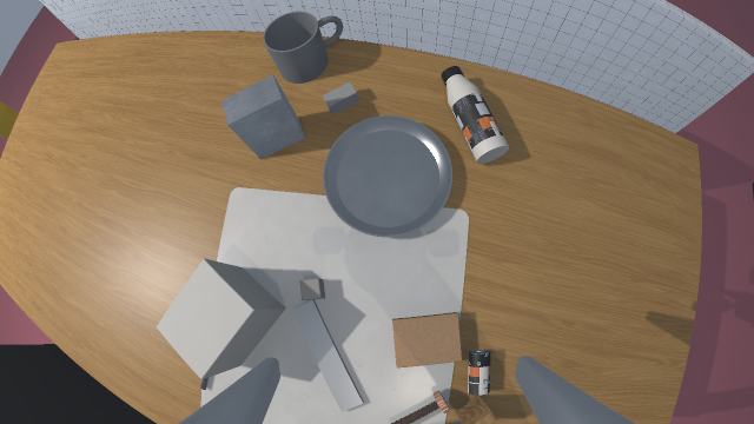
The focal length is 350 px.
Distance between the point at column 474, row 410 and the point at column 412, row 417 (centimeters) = 7.0
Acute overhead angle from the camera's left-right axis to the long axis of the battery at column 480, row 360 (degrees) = 90
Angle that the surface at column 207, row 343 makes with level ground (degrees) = 0
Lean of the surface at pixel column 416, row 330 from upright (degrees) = 90
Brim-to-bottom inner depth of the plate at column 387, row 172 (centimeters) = 1.4
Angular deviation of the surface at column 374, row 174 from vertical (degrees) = 90
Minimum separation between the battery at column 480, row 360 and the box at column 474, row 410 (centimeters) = 0.6
